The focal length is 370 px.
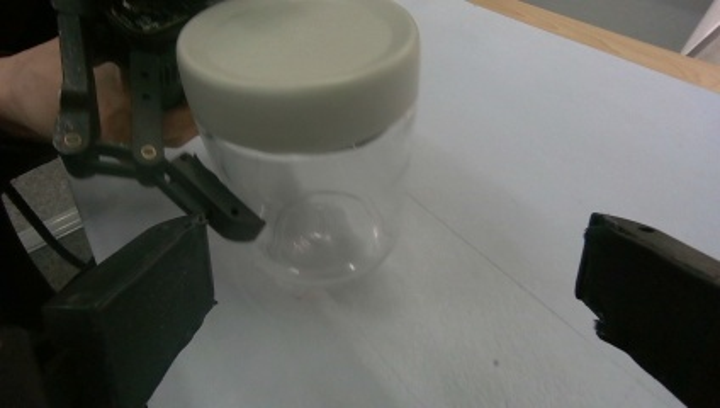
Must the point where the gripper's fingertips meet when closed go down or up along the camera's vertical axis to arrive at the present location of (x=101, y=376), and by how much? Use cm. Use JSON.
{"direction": "down", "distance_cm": 1.9}

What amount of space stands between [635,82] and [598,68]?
0.120 feet

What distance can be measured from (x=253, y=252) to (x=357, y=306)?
80 millimetres

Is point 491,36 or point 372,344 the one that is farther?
point 491,36

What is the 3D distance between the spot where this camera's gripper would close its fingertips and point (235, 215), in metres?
0.07

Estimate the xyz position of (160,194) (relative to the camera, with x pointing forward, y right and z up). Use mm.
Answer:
(284, -154, 7)

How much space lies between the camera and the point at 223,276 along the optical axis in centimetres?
23.6

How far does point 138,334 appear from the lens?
0.06 metres

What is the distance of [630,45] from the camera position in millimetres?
431

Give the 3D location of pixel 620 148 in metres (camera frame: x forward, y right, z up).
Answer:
(0.296, 0.211, 0.044)

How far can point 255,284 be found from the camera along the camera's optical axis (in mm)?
232

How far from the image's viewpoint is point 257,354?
20.3 centimetres

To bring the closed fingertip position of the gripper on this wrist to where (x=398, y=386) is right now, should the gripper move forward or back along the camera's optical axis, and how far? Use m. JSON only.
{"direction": "forward", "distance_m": 0.077}

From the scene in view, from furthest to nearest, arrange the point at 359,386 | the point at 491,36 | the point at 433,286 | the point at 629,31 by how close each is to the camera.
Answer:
1. the point at 629,31
2. the point at 491,36
3. the point at 433,286
4. the point at 359,386

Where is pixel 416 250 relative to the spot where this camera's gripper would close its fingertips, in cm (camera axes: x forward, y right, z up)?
(13.0, 2.9, -2.4)

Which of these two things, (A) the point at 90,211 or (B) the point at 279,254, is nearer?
(B) the point at 279,254

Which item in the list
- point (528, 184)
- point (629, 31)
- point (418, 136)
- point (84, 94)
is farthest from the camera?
point (629, 31)

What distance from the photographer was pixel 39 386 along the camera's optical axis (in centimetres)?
4.6

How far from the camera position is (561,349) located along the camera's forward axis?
7.80 inches

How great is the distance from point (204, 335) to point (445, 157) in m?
0.21

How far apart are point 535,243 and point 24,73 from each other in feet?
1.01

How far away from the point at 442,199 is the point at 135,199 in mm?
233

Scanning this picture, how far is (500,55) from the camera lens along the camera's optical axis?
0.40 m

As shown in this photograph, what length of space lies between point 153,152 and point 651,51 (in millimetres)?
519

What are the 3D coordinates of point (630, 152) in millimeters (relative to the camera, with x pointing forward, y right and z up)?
(293, 217, 41)

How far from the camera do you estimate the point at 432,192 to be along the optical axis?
0.903ft
